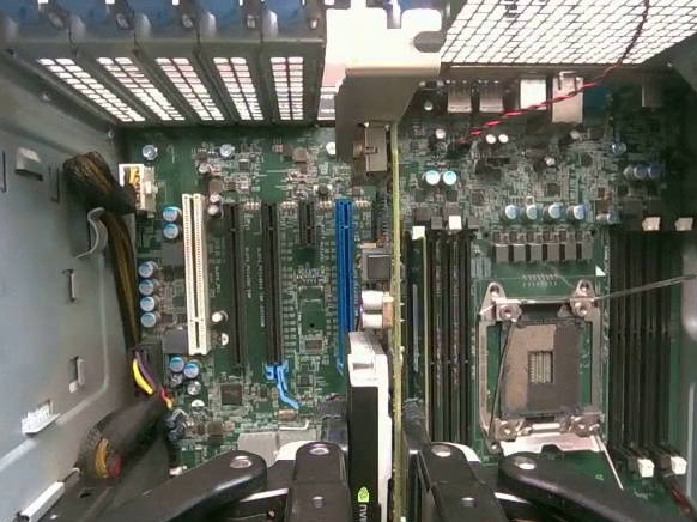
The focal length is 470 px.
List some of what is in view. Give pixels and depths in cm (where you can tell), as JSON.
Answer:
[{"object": "empty CPU socket", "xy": [541, 369], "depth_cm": 27.9}, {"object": "gpu", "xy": [369, 364]}]

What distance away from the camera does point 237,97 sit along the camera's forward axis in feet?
0.697

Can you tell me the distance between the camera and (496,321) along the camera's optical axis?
0.275 m

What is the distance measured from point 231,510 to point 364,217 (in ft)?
0.637

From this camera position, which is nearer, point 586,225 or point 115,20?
point 115,20

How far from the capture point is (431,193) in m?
0.271

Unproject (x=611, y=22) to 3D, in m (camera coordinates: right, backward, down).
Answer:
(0.107, -0.193, -0.097)

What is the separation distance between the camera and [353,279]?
266 mm

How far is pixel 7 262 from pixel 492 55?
0.721 ft

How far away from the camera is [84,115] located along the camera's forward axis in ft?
0.710

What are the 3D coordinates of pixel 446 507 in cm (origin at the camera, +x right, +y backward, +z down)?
(1.7, -8.1, 4.3)

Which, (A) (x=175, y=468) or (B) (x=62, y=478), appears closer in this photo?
(B) (x=62, y=478)

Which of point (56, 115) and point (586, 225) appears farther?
point (586, 225)

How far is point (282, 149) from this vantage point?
0.863 ft

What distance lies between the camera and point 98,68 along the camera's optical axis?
0.172 m

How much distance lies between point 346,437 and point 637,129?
0.266 m

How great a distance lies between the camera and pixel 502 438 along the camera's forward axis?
0.272 meters
